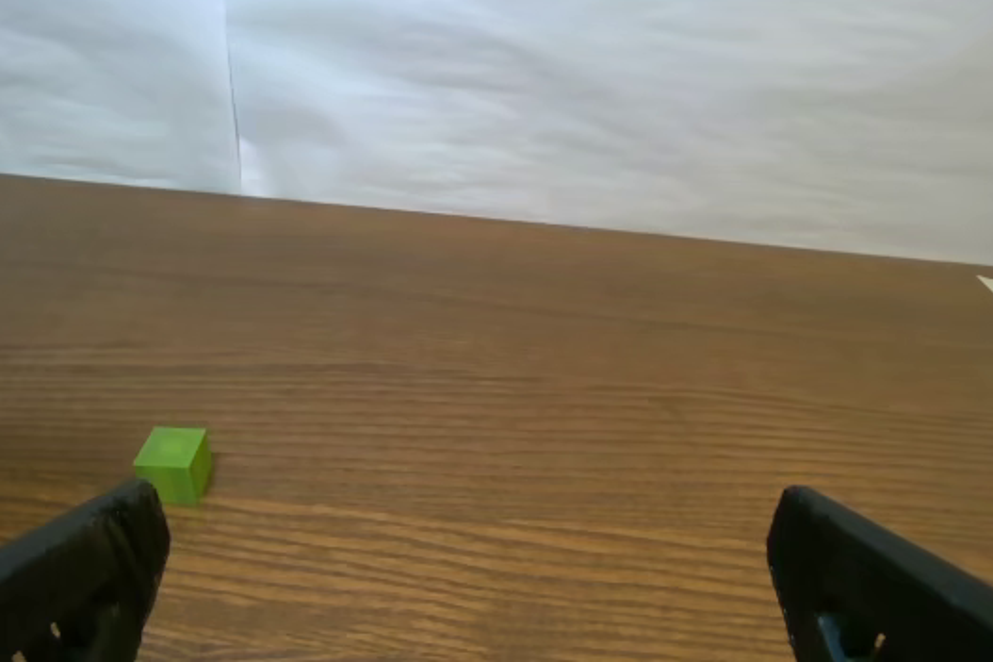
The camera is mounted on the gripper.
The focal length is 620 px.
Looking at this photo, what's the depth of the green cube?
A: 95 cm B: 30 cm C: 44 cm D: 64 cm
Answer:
B: 30 cm
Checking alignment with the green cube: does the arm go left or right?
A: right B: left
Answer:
B: left
